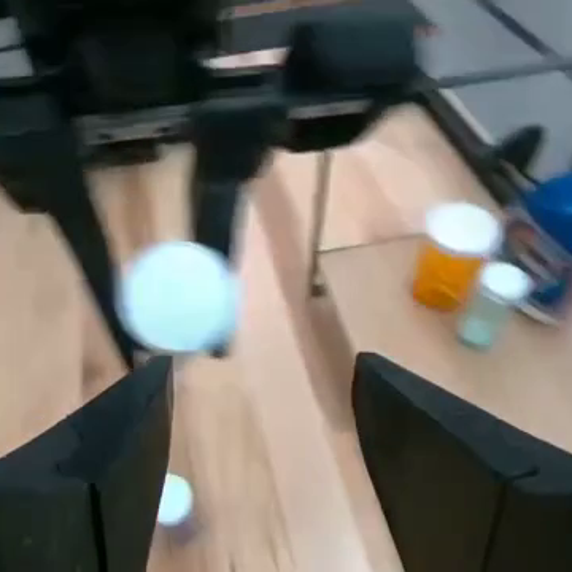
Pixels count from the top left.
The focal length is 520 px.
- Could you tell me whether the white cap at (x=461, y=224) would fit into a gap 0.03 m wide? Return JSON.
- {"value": false}
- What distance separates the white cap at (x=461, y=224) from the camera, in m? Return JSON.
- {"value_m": 0.326}
